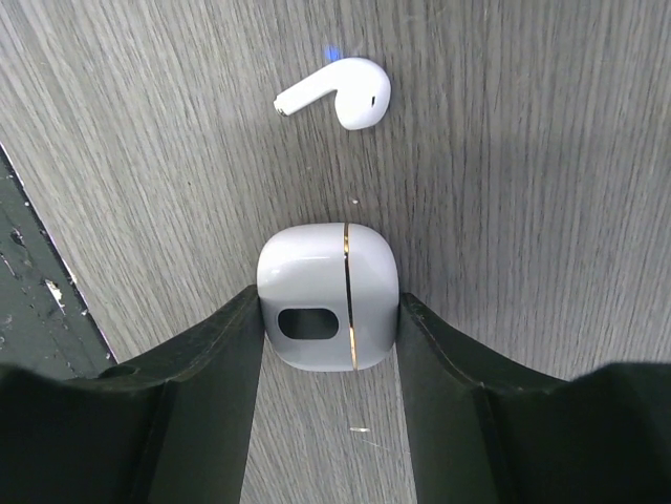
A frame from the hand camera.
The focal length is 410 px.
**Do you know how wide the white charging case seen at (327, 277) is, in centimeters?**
Looks like 4.4 centimeters.

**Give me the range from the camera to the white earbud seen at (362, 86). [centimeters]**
The depth is 10.6 centimeters.

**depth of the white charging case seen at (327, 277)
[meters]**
It's about 0.124 meters away.

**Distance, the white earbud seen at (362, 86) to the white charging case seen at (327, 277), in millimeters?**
55 millimeters or so.

